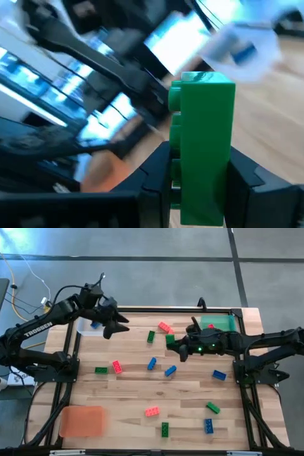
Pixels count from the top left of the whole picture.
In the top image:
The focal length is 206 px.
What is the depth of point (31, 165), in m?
0.543
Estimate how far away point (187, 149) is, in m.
0.081
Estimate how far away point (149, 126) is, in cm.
63.3
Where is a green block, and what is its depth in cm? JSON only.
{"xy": [202, 146], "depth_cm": 8.0}
